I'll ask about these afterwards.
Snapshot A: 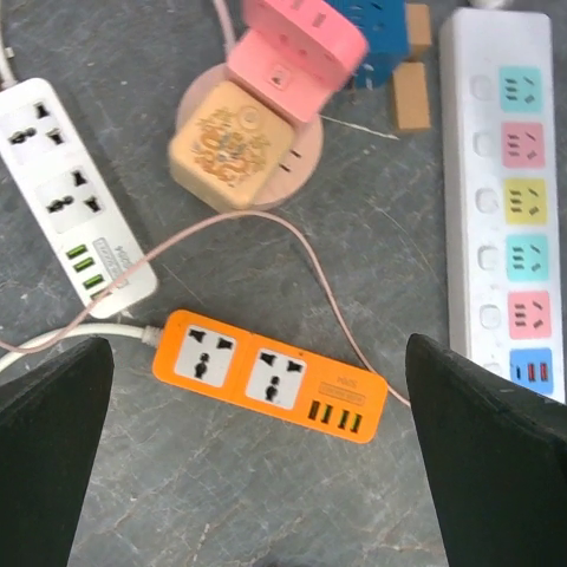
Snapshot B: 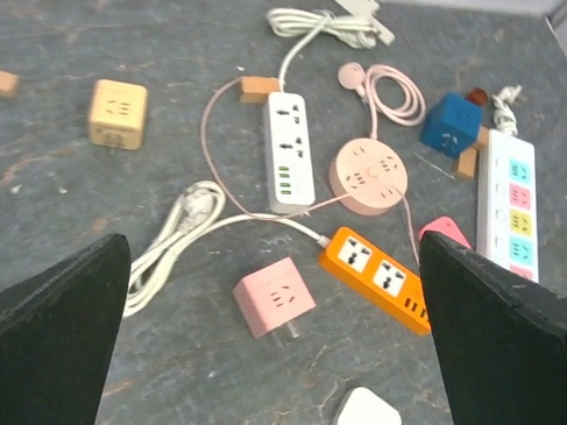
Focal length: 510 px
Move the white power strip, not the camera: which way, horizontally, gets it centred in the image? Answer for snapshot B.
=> left
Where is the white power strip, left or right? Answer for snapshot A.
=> left
